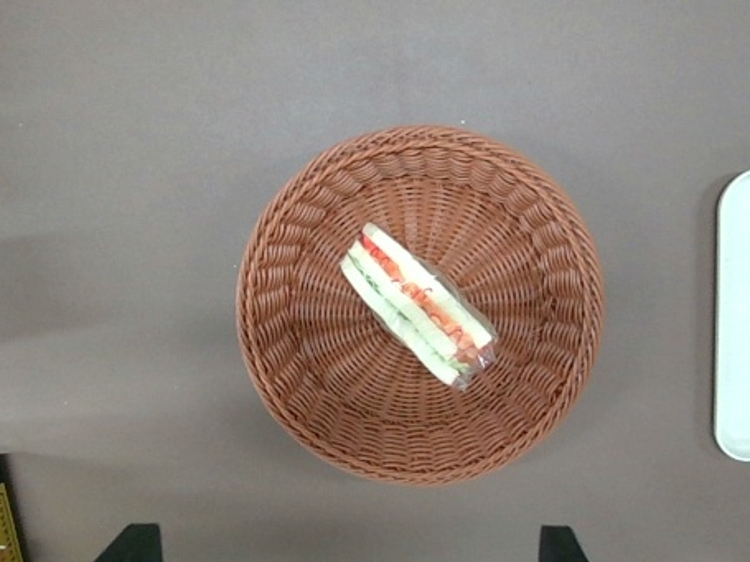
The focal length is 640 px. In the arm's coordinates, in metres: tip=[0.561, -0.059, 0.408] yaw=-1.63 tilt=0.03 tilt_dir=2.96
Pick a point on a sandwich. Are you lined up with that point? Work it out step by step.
Sandwich: pixel (419, 302)
Spot straight below the gripper: (386, 315)
Error right in the picture ~ 0.024 m
Error up in the picture ~ 0.010 m
Picture right, in the arm's axes = (cos(yaw), sin(yaw)) = (cos(-1.63), sin(-1.63)) = (-0.059, -0.998)
Picture up, in the arm's axes = (-sin(yaw), cos(yaw)) = (0.998, -0.059)
Move = error right * picture right + error up * picture up = 0.024 * (-0.059, -0.998) + 0.010 * (0.998, -0.059) = (0.009, -0.025) m
Target = tip + move = (0.561, -0.059) + (0.009, -0.025) = (0.570, -0.084) m
Length of the move = sqrt(0.009**2 + (-0.025)**2) = 0.027 m
Lined up (within 0.02 m)? 0.027 >= 0.02, so no
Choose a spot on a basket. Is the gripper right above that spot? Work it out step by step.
Basket: pixel (304, 389)
Spot straight below the gripper: (386, 315)
Error right in the picture ~ -0.074 m
Error up in the picture ~ -0.075 m
Picture right, in the arm's axes = (cos(yaw), sin(yaw)) = (cos(-1.63), sin(-1.63)) = (-0.059, -0.998)
Picture up, in the arm's axes = (-sin(yaw), cos(yaw)) = (0.998, -0.059)
Move = error right * picture right + error up * picture up = -0.074 * (-0.059, -0.998) + (-0.075) * (0.998, -0.059) = (-0.070, 0.078) m
Target = tip + move = (0.561, -0.059) + (-0.070, 0.078) = (0.491, 0.019) m
Length of the move = sqrt((-0.070)**2 + 0.078**2) = 0.105 m
Lined up (within 0.02 m)? 0.105 >= 0.02, so no
